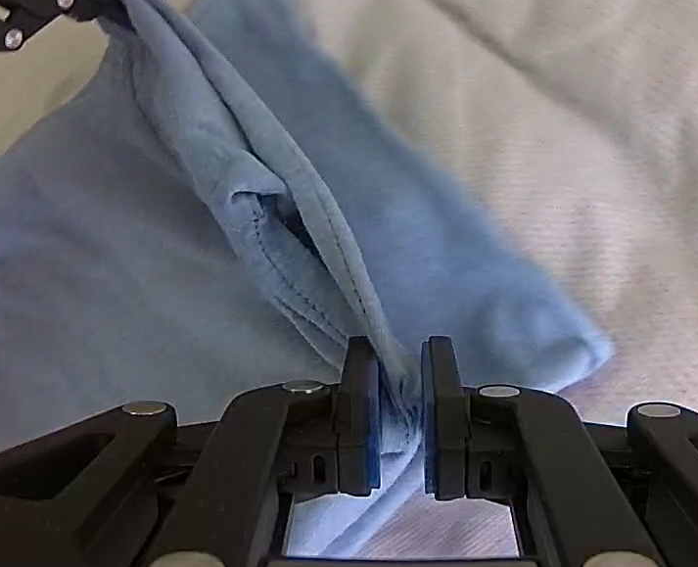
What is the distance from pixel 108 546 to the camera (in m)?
0.070

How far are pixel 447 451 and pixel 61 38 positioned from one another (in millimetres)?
457

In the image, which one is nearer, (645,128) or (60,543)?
(60,543)

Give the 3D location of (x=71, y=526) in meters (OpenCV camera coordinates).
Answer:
(-0.027, 0.024, 0.066)

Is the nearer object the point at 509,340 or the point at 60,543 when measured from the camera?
the point at 60,543

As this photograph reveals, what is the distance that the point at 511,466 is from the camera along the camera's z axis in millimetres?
97

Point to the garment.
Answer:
[99, 271]

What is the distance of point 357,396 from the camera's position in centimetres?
10.8

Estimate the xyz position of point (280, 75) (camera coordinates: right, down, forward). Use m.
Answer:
(-0.029, -0.085, 0.296)

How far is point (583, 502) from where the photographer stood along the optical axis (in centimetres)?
7.0

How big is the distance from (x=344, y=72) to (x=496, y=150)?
7.7cm

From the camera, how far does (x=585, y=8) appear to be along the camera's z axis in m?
0.247

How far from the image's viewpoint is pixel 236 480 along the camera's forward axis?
0.077 metres

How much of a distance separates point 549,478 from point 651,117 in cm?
17.7

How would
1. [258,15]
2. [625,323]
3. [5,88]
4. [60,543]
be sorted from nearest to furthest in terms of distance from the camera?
1. [60,543]
2. [625,323]
3. [258,15]
4. [5,88]

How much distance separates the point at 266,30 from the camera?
31.0cm

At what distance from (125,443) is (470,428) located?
4.8cm

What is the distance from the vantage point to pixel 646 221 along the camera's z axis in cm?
21.0
